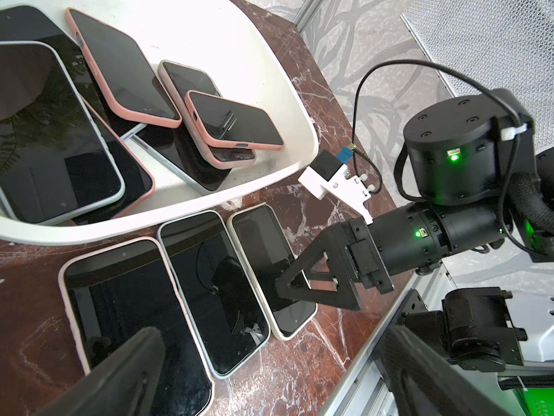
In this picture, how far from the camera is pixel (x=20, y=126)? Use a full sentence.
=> The depth at pixel (x=20, y=126) is 17.7 centimetres.
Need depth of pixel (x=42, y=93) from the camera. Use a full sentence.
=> The estimated depth of pixel (x=42, y=93) from the camera is 19.1 centimetres.
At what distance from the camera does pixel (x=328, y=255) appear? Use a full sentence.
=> The distance between the lens and pixel (x=328, y=255) is 20.4 centimetres.
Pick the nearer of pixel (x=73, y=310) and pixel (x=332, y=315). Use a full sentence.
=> Weighing pixel (x=73, y=310) against pixel (x=332, y=315) for camera distance, the nearer is pixel (x=73, y=310).
